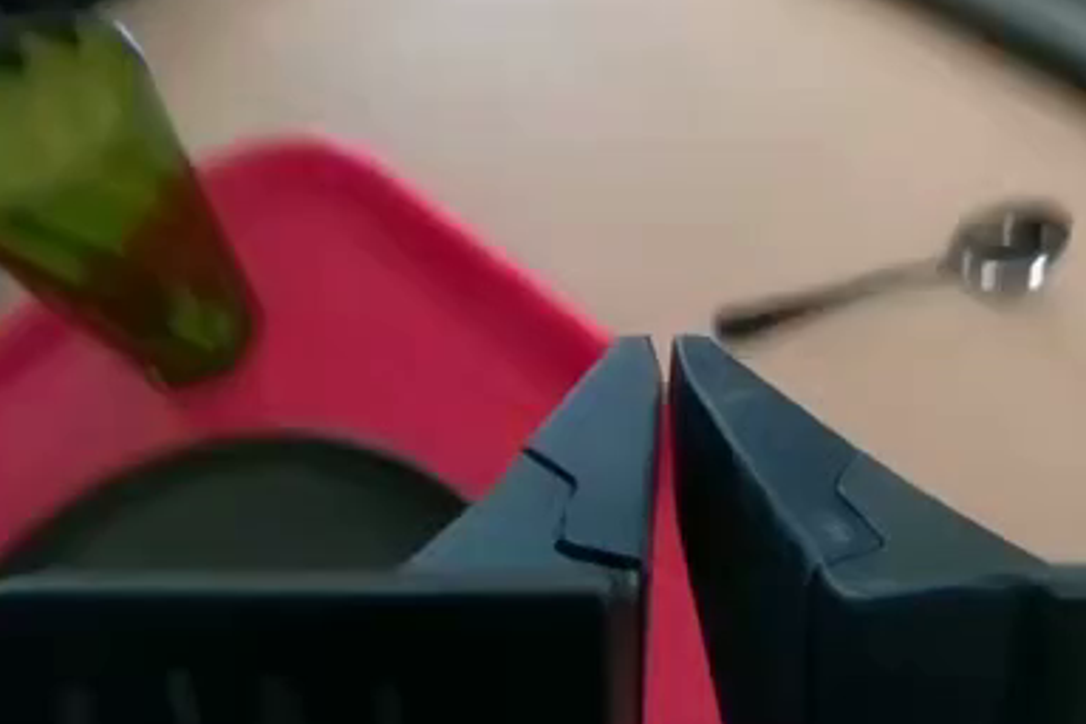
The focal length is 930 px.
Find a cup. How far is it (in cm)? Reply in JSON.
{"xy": [26, 148], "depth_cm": 34.1}
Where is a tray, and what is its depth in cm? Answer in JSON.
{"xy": [417, 352], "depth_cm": 45.2}
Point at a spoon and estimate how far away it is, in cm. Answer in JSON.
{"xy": [1008, 244], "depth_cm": 46.3}
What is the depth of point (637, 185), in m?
0.505
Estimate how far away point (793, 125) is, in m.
0.520
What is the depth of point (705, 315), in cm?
45.5
